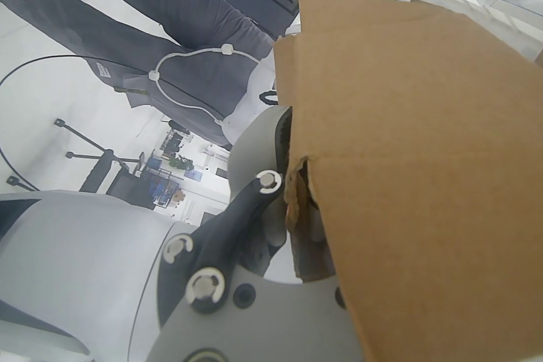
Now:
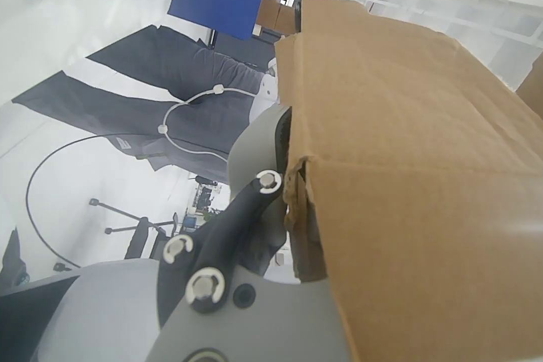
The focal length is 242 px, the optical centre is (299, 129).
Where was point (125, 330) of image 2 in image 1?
[79, 265]
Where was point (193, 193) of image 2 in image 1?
[163, 137]
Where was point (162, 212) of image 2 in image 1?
[128, 148]
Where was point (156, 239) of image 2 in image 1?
[118, 173]
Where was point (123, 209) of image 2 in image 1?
[89, 136]
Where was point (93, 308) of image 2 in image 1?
[48, 236]
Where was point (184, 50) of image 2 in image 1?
out of view
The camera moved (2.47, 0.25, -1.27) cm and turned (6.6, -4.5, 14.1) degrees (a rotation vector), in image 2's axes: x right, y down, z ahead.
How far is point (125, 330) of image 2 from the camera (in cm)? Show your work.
Match in image 1: (79, 265)
Lens distortion: too large to triangulate
Depth ~ 29.9 cm
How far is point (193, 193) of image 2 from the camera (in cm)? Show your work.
Match in image 1: (163, 137)
Lens distortion: small
Corrected for the turn = (163, 137) rotated by (-6.6, 4.5, -14.1) degrees = (194, 194)
Parallax in x = 194 - 193 = 1 px, too small to triangulate
Depth ~ 469.8 cm
